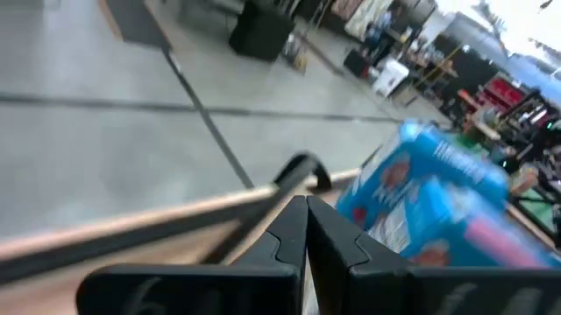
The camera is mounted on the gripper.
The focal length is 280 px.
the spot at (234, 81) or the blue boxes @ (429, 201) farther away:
The spot at (234, 81).
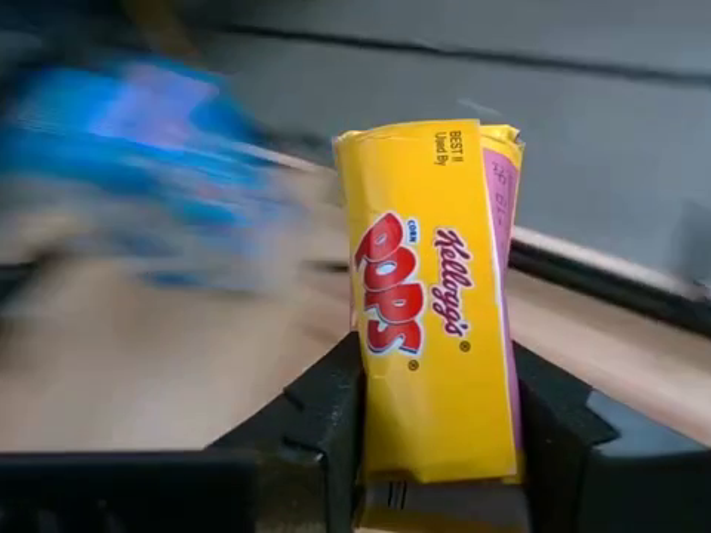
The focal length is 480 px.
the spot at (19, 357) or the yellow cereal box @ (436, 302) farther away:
The spot at (19, 357).
